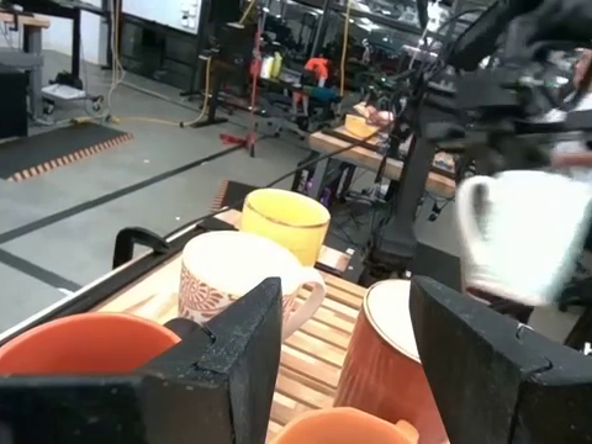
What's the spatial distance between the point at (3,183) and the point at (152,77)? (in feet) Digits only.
11.9

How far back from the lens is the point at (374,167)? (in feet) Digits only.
7.2

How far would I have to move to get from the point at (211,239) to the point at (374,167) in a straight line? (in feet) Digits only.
6.5

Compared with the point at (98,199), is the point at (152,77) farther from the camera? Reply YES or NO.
YES

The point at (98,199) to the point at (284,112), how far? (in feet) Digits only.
10.3

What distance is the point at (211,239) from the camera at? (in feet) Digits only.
1.0

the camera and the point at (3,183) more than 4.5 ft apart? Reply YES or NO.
YES

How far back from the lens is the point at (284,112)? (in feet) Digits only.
17.8

